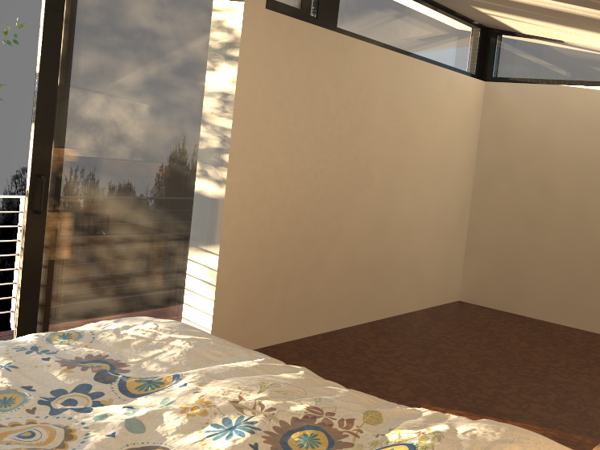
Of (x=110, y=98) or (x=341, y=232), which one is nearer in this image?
(x=110, y=98)

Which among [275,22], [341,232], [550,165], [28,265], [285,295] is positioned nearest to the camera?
[28,265]

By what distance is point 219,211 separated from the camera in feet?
13.1

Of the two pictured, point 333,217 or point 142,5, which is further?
point 333,217

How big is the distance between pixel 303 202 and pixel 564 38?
9.04ft

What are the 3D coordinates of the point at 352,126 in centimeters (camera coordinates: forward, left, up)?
(474, -35, 66)

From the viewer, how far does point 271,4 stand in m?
4.04

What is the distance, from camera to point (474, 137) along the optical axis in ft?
20.1

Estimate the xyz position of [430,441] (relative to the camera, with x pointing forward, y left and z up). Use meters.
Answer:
(1.48, -0.27, -0.45)

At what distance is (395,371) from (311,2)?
2261mm

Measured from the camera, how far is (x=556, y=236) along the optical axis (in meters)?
5.73

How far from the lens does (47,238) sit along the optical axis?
3.27m

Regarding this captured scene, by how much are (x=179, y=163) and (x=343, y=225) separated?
4.78 ft

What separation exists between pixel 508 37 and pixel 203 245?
142 inches

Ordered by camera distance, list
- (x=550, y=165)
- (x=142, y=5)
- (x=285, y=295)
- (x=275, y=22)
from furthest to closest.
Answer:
(x=550, y=165)
(x=285, y=295)
(x=275, y=22)
(x=142, y=5)

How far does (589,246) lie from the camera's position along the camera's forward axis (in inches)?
218

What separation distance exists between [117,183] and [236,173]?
2.40 ft

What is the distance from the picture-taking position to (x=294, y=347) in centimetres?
446

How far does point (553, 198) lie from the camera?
18.8 feet

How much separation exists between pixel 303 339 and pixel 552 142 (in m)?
2.73

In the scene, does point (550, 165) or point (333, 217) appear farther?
point (550, 165)

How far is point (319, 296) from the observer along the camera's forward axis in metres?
4.76

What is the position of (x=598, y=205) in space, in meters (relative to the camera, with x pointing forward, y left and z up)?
(5.49, -2.40, 0.15)
